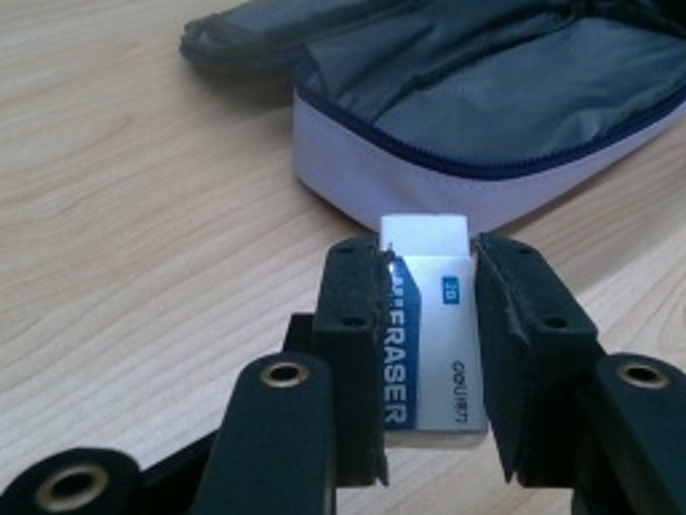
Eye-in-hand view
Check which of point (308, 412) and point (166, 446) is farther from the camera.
point (166, 446)
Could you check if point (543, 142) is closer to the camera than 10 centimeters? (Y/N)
N
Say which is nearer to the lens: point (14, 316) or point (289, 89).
point (14, 316)
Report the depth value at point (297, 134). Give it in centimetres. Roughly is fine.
23 centimeters
